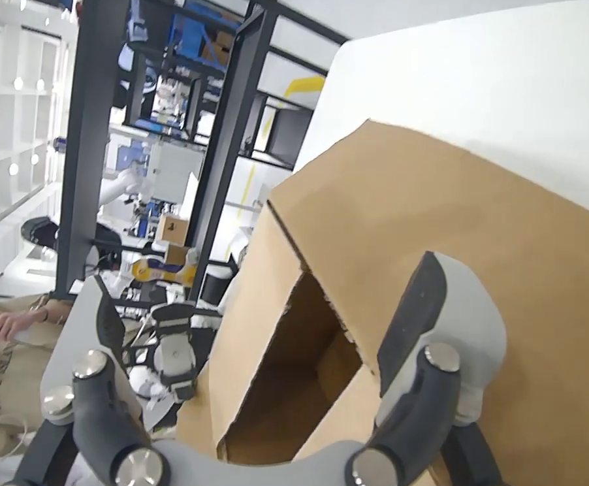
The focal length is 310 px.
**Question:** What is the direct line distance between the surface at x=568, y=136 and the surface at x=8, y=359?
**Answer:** Straight-line distance, the surface at x=568, y=136 to the surface at x=8, y=359: 1247 millimetres.

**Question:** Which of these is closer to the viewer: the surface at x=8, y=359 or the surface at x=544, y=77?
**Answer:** Out of the surface at x=8, y=359 and the surface at x=544, y=77, closest to the camera is the surface at x=544, y=77.

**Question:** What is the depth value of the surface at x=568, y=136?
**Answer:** Relative to the camera, the surface at x=568, y=136 sits at a depth of 232 millimetres.

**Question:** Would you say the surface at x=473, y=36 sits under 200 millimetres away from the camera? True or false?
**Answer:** False.

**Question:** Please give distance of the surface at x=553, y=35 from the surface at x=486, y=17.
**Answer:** The surface at x=553, y=35 and the surface at x=486, y=17 sit about 80 millimetres from each other.

